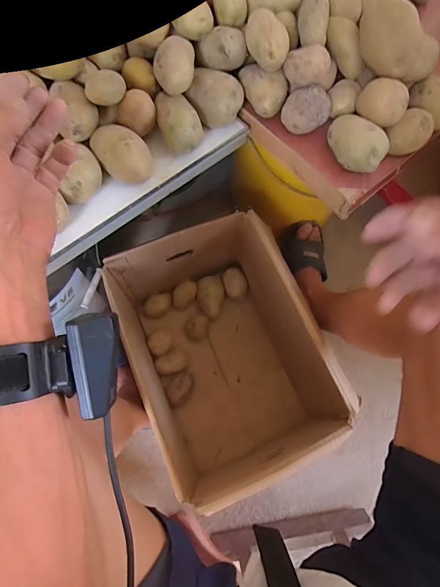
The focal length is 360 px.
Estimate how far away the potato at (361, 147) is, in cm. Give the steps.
Opposite edges: (327, 143), (389, 143)
Real size ≈ 7.8 cm
Size in the image = 389 − 327 = 62 px
Distance = focal length × real size / size in the image = 360 × 7.8 / 62 = 45.3 cm
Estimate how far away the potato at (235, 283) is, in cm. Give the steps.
Opposite edges: (235, 266), (235, 299)
Real size ≈ 7.4 cm
Size in the image = 299 − 266 = 33 px
Distance = focal length × real size / size in the image = 360 × 7.4 / 33 = 80.7 cm
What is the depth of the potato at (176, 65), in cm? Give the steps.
Opposite edges: (173, 35), (173, 96)
Real size ≈ 7.6 cm
Size in the image = 96 − 35 = 61 px
Distance = focal length × real size / size in the image = 360 × 7.6 / 61 = 44.9 cm
